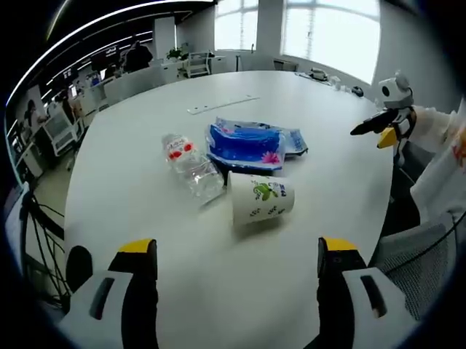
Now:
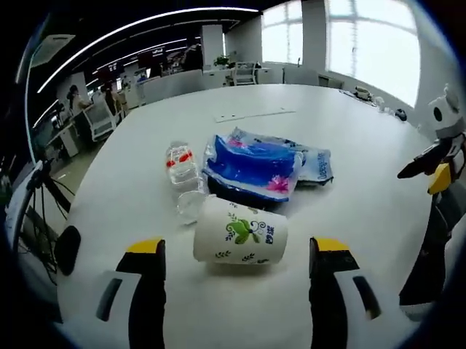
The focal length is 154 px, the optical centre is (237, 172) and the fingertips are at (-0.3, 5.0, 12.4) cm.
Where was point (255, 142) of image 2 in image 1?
[236, 127]
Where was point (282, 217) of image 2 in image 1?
[285, 178]
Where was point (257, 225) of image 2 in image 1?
[273, 184]
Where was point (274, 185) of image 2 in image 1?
[267, 159]
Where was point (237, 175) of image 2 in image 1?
[234, 156]
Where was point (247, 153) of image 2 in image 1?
[241, 137]
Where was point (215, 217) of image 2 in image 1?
[242, 186]
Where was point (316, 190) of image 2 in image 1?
[295, 160]
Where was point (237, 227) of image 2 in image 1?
[260, 189]
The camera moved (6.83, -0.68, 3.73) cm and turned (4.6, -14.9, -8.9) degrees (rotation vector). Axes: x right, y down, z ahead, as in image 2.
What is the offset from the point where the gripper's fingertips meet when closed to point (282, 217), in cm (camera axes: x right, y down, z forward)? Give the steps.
In image 1: (285, 178)
Lens distortion: small
Without the rotation = (285, 178) rotated by (-4.6, 14.9, 8.9) degrees = (332, 204)
Parallax in x = 332 − 282 = 50 px
Pixels from centre = 332 − 237 = 95 px
Depth = (focal length × move right − pixels from centre × move ahead) / parallax = (154 × 6.83 − 95 × 3.73) / 50 = (1051.82 − 354.35) / 50 = 697.47 / 50 = 13.9 cm
Right of the camera ≈ 4.3 cm
Down from the camera ≈ 4.3 cm
Offset = (right, down, depth) − fingertips = (4.3, 4.3, 13.9) − (-0.3, 5.0, 12.4) = (4.6, -0.7, 1.5) cm
Between the fingers? maybe
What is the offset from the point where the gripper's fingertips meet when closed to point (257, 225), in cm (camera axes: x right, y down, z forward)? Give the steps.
In image 1: (273, 184)
Lens distortion: small
Without the rotation = (273, 184) rotated by (-4.6, 14.9, 8.9) degrees = (316, 208)
Parallax in x = 316 − 257 = 59 px
Pixels from centre = 316 − 237 = 79 px
Depth = (focal length × move right − pixels from centre × move ahead) / parallax = (154 × 6.83 − 79 × 3.73) / 59 = (1051.82 − 294.67) / 59 = 757.15 / 59 = 12.8 cm
Right of the camera = (x − centre x) × depth / focal length = (257 − 237) × 12.8 / 154 = 1.7 cm
Down from the camera = (y − centre y) × depth / focal length = (225 − 172) × 12.8 / 154 = 4.4 cm
Offset = (right, down, depth) − fingertips = (1.7, 4.4, 12.8) − (-0.3, 5.0, 12.4) = (2.0, -0.6, 0.4) cm
Between the fingers? yes
